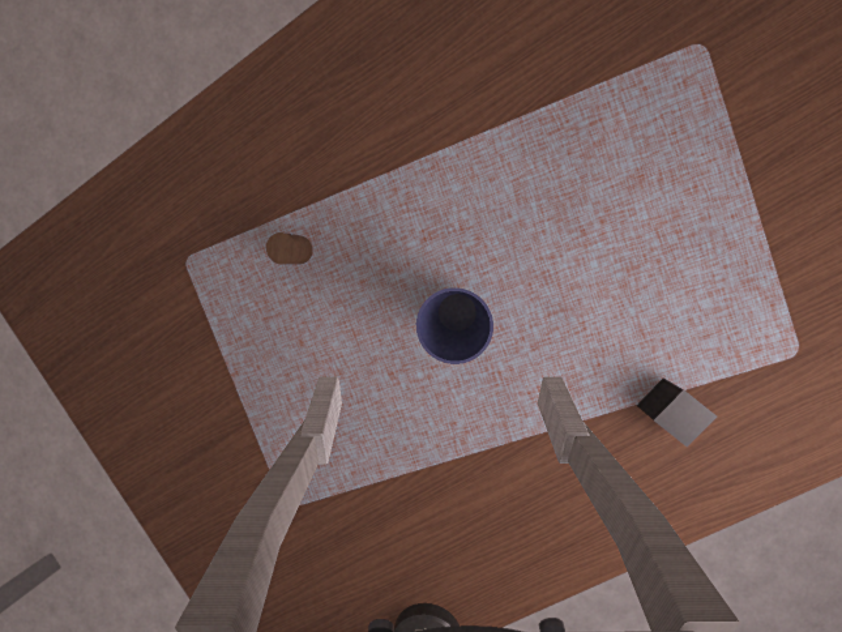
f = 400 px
The remaining forward travel before the fingers are even with the cylinder at (289, 248) is 11.1 inches.
The end effector points straight at the block at (676, 411) after shifting 10.2 inches to the right and 7.3 inches down.
The side of the gripper that the cup at (454, 325) is on is the right.
Of pixel (231, 255) and pixel (447, 282), the one with less distance to the fingertips is pixel (447, 282).
